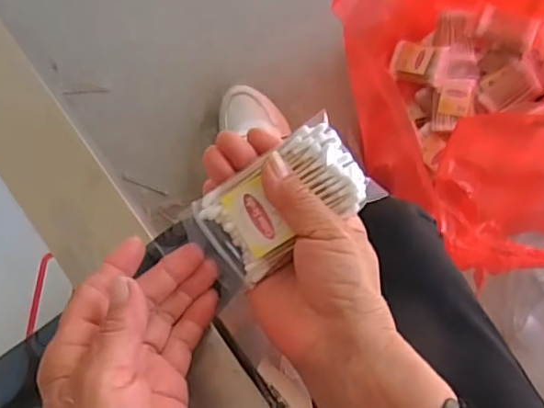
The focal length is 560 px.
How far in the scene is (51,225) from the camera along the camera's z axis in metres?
0.355

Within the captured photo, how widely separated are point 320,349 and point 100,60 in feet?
2.324

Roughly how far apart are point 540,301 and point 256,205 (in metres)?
0.561

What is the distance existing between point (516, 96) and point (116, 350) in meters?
0.668

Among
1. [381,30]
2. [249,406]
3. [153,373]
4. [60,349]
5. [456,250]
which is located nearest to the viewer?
[60,349]

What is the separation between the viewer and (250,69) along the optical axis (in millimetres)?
844

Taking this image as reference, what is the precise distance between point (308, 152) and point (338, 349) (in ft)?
0.358

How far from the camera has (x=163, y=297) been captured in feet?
1.038

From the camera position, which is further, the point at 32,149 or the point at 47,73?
the point at 47,73

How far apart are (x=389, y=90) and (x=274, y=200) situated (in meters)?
0.426

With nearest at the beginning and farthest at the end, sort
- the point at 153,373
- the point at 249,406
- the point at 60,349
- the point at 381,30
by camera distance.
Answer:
the point at 60,349
the point at 153,373
the point at 249,406
the point at 381,30

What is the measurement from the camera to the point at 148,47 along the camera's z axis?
2.837 ft

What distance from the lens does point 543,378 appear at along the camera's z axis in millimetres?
730

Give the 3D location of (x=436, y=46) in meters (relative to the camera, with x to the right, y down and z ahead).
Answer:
(0.223, -0.213, 0.759)

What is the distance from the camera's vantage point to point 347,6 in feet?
2.336

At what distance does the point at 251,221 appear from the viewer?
12.43 inches

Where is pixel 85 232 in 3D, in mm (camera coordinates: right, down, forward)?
(-117, 18, 355)

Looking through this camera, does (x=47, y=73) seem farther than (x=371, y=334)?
Yes

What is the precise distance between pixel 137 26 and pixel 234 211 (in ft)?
2.107

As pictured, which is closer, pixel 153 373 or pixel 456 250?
pixel 153 373

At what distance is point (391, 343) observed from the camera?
10.86 inches

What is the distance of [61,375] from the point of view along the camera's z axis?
0.836ft

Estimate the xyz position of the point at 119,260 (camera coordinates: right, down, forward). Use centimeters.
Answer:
(-8.4, 3.1, 31.1)
